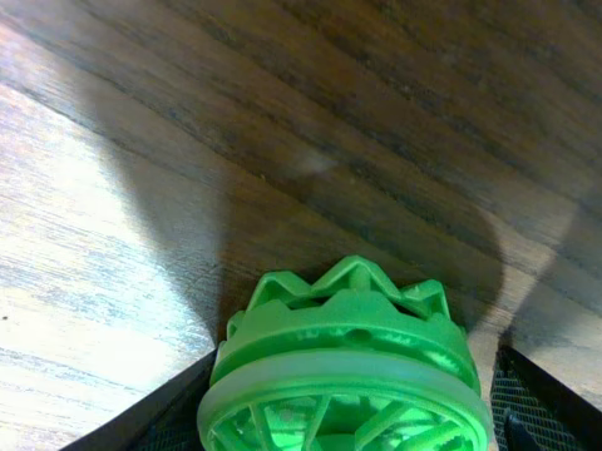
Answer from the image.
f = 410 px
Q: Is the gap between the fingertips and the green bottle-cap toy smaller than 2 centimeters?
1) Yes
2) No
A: 2
